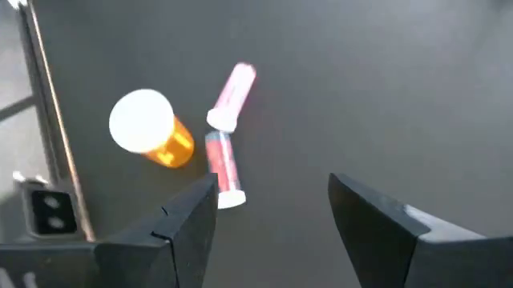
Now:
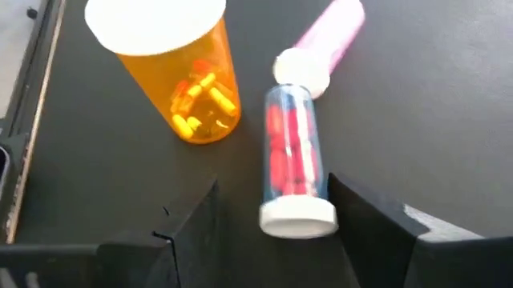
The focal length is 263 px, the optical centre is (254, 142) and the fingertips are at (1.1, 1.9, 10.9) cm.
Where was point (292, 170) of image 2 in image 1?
[224, 177]
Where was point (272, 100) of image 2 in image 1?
[208, 138]
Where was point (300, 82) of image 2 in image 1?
[221, 129]
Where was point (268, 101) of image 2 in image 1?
[207, 138]
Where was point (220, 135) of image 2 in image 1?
[185, 158]
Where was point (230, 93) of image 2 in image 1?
[187, 136]
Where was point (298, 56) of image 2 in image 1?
[217, 113]
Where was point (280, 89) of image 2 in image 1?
[212, 133]
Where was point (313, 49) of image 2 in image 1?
[224, 109]
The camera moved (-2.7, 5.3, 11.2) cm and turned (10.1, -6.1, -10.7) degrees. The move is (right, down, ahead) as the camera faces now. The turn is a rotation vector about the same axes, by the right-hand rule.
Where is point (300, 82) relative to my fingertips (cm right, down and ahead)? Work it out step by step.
Same point in image 1: (221, 129)
Lens distortion: small
With the camera's turn undone = (221, 129) rotated by (-10.1, 6.1, 10.7) degrees = (248, 172)
Disparity in y = 172 - 82 = 90 px
Pixels from centre = 172 - 142 = 30 px
Depth = (focal length * move down - pixels from centre * move ahead) / disparity = (263 * 5.3 - 30 * 11.2) / 90 = (1393.9 - 336) / 90 = 1057.9 / 90 = 11.8 cm
Right of the camera = (x - centre x) * depth / focal length = (300 - 254) * 11.8 / 263 = 2.1 cm
Down from the camera = (y - centre y) * depth / focal length = (82 - 142) * 11.8 / 263 = -2.7 cm
Offset = (right, down, depth) - fingertips = (2.1, -2.7, 11.8) - (1.1, 1.9, 10.9) = (1.0, -4.6, 0.9) cm
Would closing now pinch that exact spot? no
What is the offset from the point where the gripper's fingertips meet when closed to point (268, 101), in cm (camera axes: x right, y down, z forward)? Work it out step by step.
Same point in image 1: (207, 138)
Lens distortion: small
With the camera's turn undone = (207, 138) rotated by (-10.1, 6.1, 10.7) degrees = (232, 178)
Disparity in y = 178 - 101 = 77 px
Pixels from centre = 178 - 142 = 36 px
Depth = (focal length * move down - pixels from centre * move ahead) / disparity = (263 * 5.3 - 36 * 11.2) / 77 = (1393.9 - 403.2) / 77 = 990.7 / 77 = 12.9 cm
Right of the camera = (x - centre x) * depth / focal length = (268 - 254) * 12.9 / 263 = 0.7 cm
Down from the camera = (y - centre y) * depth / focal length = (101 - 142) * 12.9 / 263 = -2.0 cm
Offset = (right, down, depth) - fingertips = (0.7, -2.0, 12.9) - (1.1, 1.9, 10.9) = (-0.4, -3.9, 2.0) cm
Would closing now pinch that exact spot? no
